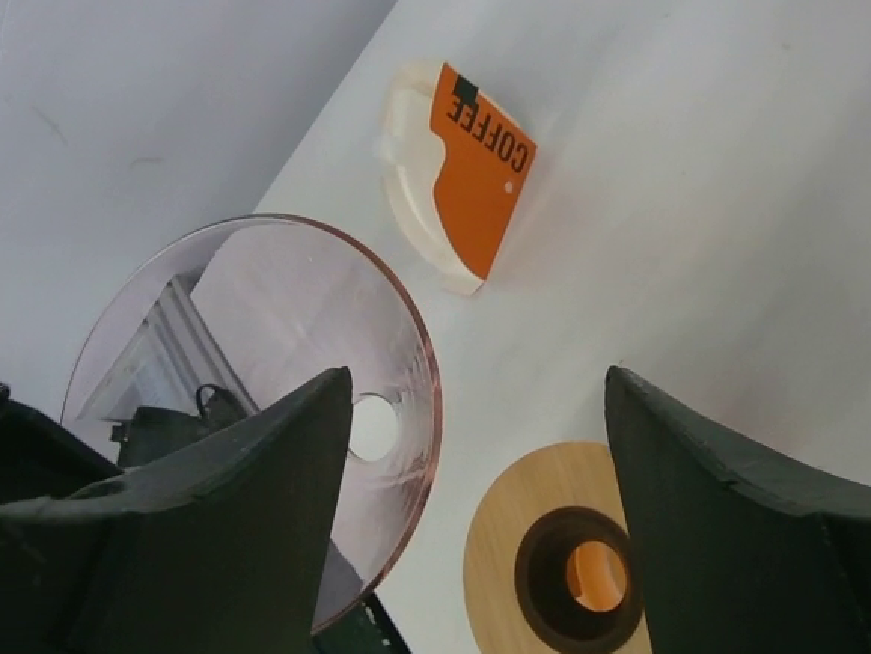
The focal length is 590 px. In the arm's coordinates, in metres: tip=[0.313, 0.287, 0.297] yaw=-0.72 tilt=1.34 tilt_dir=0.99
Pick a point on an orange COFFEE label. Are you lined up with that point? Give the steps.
Orange COFFEE label: at (475, 172)
Going straight down, the gripper lands at: (715, 488)
Offset right in the picture ≈ -0.130 m
Offset up in the picture ≈ 0.244 m
Picture right, in the arm's axes = (cos(yaw), sin(yaw)) = (cos(-0.72), sin(-0.72)) = (0.752, -0.659)
Picture up, in the arm's axes = (-sin(yaw), cos(yaw)) = (0.659, 0.752)
Move = offset right × picture right + offset up × picture up = -0.130 × (0.752, -0.659) + 0.244 × (0.659, 0.752) = (0.063, 0.269) m
New position = tip + move = (0.313, 0.287) + (0.063, 0.269) = (0.376, 0.556) m
Distance to move = √(0.063² + 0.269²) = 0.276 m
Lined up (within 0.02 m)? 0.276 ≥ 0.02, so no
